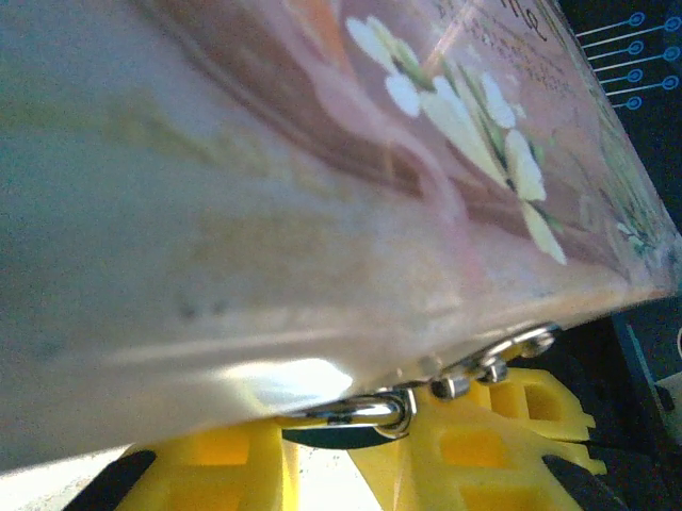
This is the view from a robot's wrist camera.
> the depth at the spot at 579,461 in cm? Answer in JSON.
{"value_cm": 11.3}
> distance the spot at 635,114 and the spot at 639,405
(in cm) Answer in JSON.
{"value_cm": 60.7}
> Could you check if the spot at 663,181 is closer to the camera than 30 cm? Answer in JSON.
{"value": false}
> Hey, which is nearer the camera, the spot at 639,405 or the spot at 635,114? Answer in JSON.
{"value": "spot at 639,405"}
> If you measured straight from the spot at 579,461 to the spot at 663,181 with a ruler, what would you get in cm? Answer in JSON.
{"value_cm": 61.6}
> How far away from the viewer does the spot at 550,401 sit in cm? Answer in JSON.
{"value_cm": 12.2}
